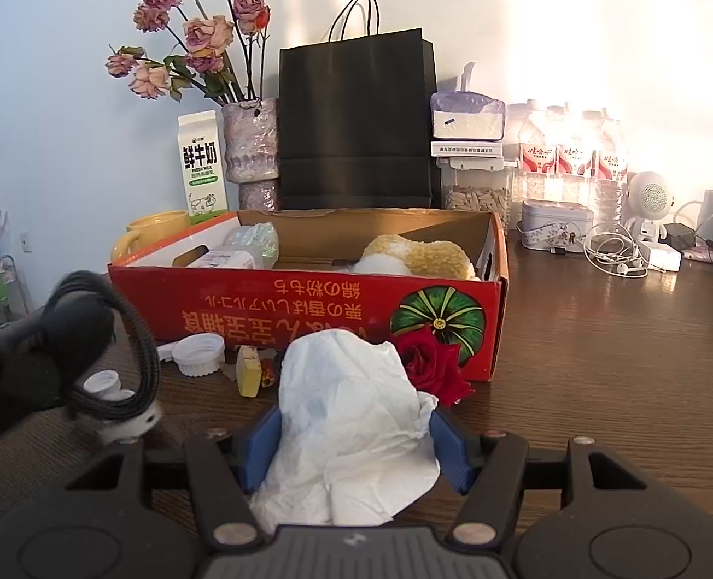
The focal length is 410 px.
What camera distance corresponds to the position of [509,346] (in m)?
0.295

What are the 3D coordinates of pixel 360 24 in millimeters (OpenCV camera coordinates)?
(6, -479, 620)

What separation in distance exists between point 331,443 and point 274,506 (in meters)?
0.027

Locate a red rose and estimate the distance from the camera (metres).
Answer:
[432,362], 0.214 metres

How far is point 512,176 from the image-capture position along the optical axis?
53.2 centimetres

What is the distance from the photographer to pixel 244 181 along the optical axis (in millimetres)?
675

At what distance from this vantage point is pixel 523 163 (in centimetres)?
57.2

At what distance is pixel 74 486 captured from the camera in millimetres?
60

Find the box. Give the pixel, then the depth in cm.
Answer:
(301, 307), 26.7 cm

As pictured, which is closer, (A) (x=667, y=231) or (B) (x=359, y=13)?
(A) (x=667, y=231)

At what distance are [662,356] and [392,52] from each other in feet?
1.723

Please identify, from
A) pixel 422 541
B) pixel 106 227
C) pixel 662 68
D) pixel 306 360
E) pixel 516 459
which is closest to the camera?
pixel 422 541

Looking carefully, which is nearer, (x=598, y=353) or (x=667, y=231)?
(x=598, y=353)

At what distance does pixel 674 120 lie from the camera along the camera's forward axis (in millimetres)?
488

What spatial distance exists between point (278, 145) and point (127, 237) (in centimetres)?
30.9

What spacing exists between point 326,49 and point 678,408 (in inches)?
25.61

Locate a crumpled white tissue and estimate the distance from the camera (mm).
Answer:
(350, 406), 134 mm

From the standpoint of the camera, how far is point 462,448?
0.314ft

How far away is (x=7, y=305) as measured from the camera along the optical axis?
1.373m

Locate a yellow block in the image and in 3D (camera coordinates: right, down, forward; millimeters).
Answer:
(249,370), at (-67, 50, 244)

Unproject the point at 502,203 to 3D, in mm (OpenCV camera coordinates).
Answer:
(209, -126, 550)
